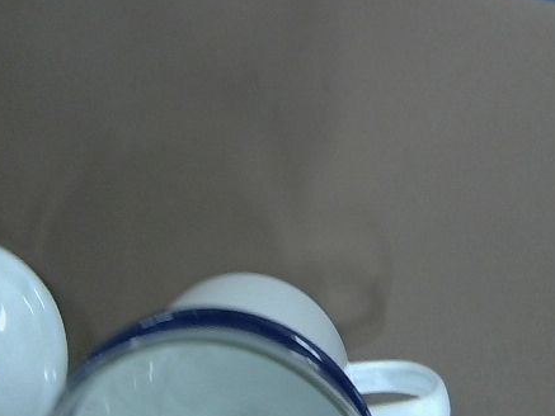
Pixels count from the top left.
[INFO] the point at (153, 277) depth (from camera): 30.9 centimetres
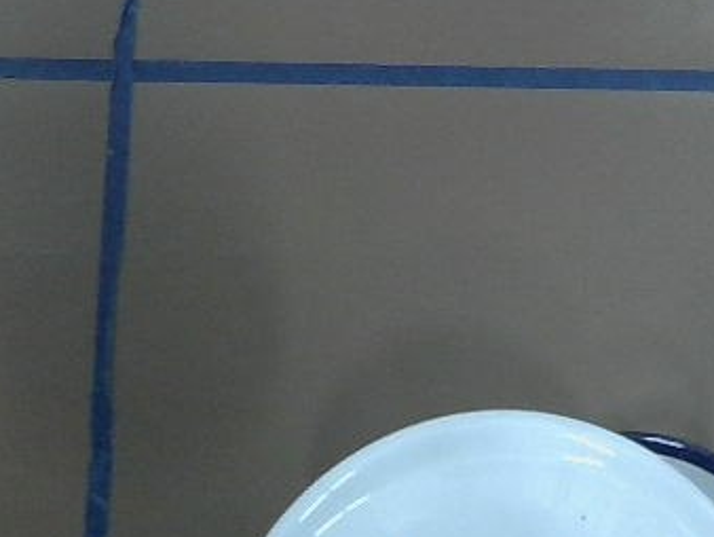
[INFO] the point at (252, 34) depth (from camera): 43.4 centimetres
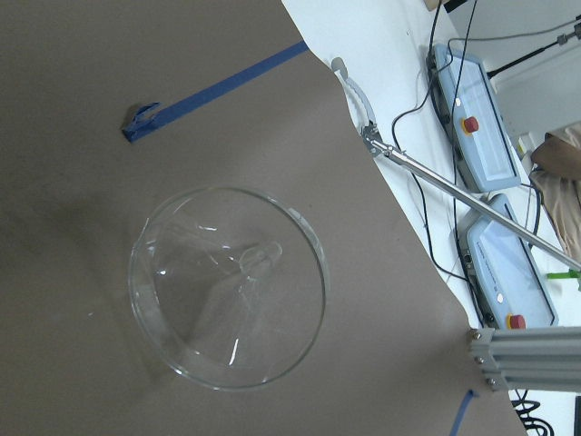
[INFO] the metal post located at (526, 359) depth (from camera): 43.5 centimetres
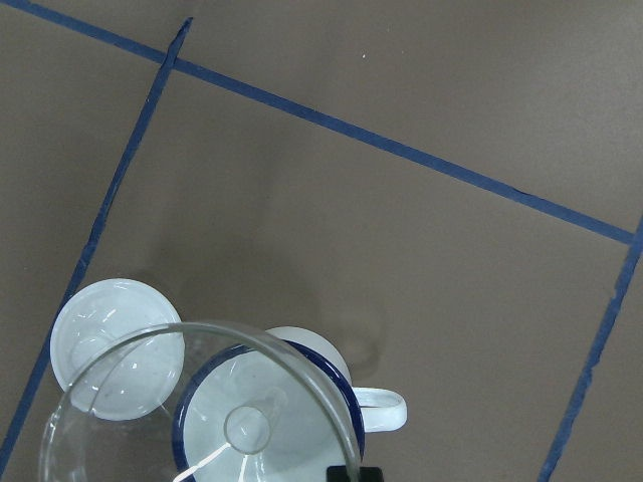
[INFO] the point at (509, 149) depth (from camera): 32.2 centimetres
